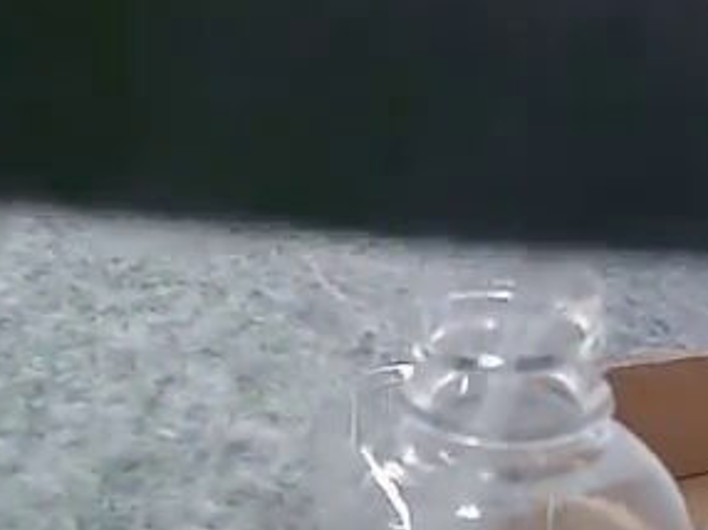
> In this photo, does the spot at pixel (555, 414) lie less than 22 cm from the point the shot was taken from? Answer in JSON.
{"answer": true}
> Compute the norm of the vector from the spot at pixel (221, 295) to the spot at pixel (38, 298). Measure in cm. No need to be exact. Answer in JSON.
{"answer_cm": 5}
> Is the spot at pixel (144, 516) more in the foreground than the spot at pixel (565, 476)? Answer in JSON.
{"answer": false}
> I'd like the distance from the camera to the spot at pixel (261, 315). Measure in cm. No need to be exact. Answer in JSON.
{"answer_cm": 32}
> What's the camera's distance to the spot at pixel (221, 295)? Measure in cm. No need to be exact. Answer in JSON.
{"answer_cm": 33}
